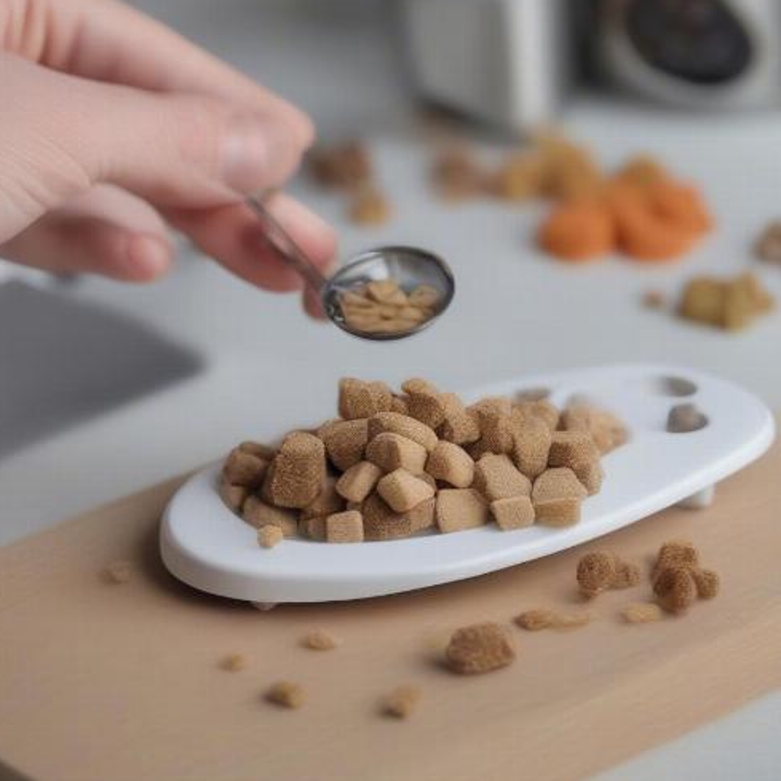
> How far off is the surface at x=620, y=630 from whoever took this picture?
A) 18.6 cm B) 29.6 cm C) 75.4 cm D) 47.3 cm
C)
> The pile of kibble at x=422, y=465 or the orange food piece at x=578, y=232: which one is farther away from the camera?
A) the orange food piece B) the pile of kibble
A)
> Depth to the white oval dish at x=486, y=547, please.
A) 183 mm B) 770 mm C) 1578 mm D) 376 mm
B)
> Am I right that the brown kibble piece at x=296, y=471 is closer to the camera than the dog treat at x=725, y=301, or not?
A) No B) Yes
B)
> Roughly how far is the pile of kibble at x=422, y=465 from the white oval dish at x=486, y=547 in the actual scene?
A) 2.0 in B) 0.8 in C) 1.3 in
C)
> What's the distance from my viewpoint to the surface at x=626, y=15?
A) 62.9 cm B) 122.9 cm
B)
